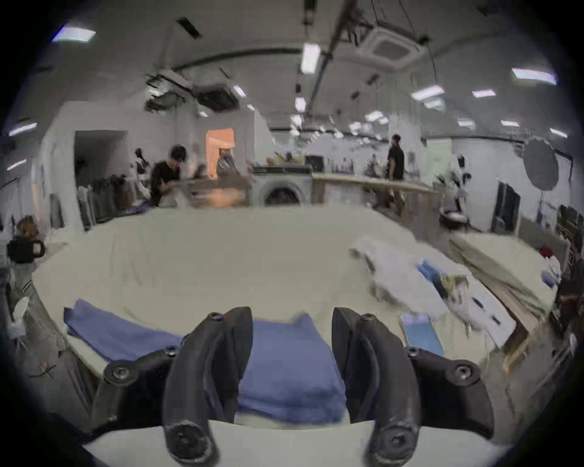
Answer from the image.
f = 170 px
In this image, the depth of the blue short-sleeved shirt at column 290, row 362 is roughly 9.3 inches.
Of the spot at pixel column 301, row 231 and the spot at pixel column 425, row 120, the camera is farther from the spot at pixel column 425, row 120.
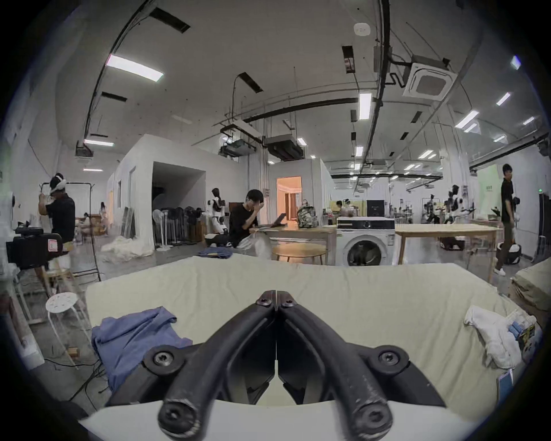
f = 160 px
In this image, the depth of the spot at pixel column 327, row 197 is roughly 288.2 inches.
Of the spot at pixel column 226, row 127 and the spot at pixel column 322, row 178, the camera is farther from the spot at pixel column 322, row 178.
